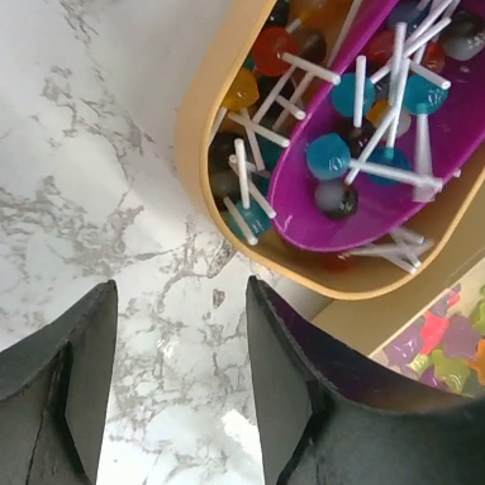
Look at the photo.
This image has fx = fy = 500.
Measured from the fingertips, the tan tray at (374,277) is 76 millimetres away.
